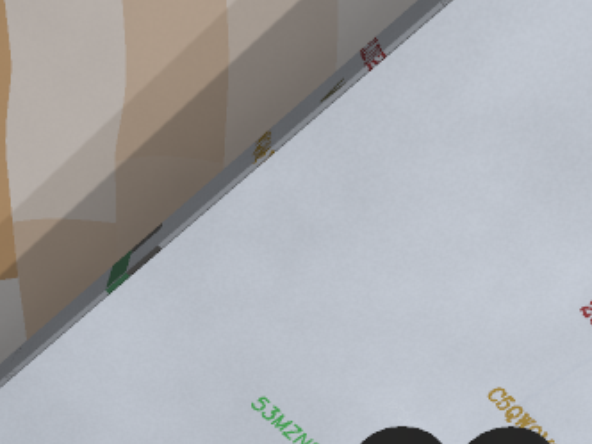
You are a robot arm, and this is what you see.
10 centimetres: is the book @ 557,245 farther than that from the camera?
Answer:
yes
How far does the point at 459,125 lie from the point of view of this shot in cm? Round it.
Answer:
17 centimetres
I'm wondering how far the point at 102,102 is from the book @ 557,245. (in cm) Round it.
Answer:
10 centimetres
